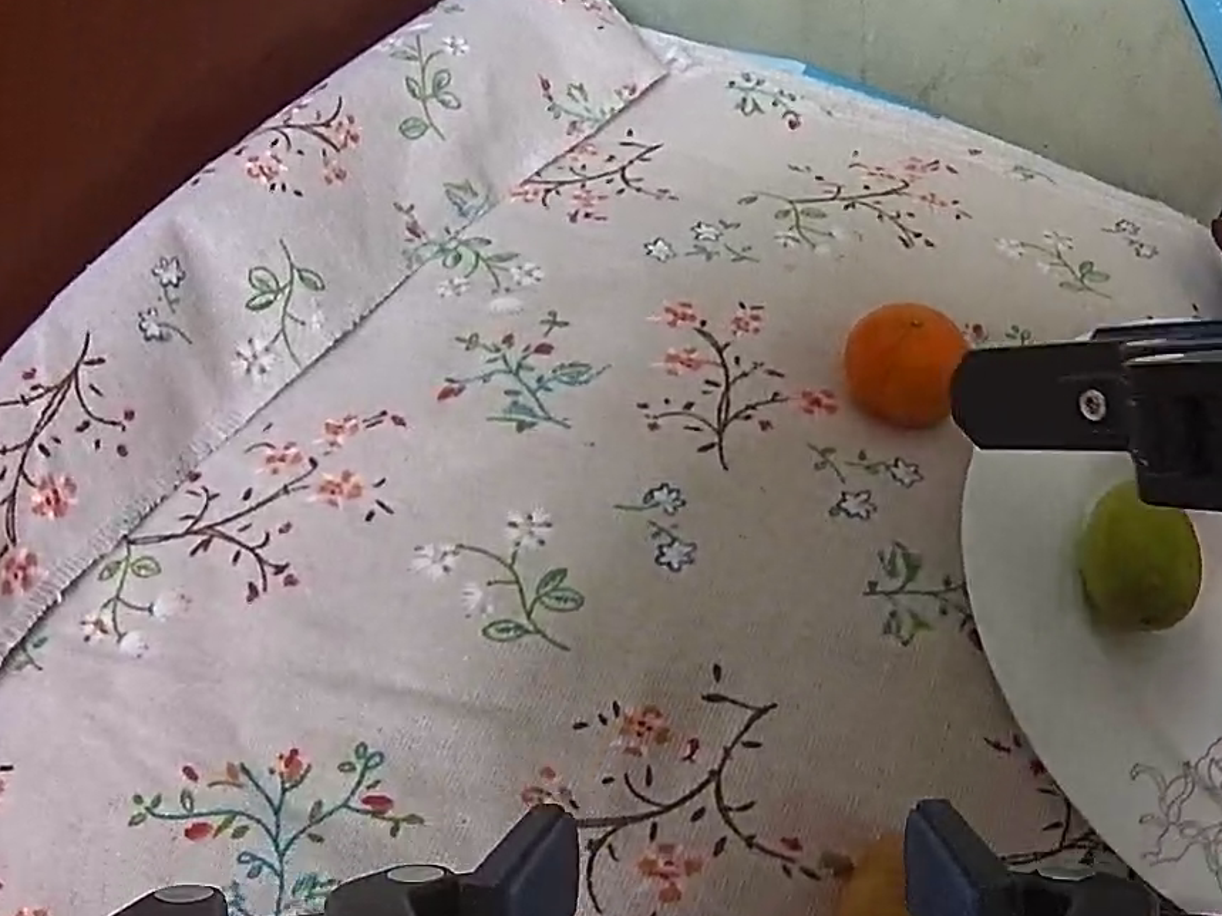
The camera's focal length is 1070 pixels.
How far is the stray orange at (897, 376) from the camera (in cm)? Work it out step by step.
Real span ≈ 3.1 cm
Edges: (884, 421), (919, 305)
Span in pixels = √((919 − 884)² + (421 − 305)²) = 121 px
Distance from the camera = focal length × real span / span in pixels = 1070 × 3.1 / 121 = 27.4 cm
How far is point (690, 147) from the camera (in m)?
0.344
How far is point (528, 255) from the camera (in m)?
0.296
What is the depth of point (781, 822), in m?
0.199
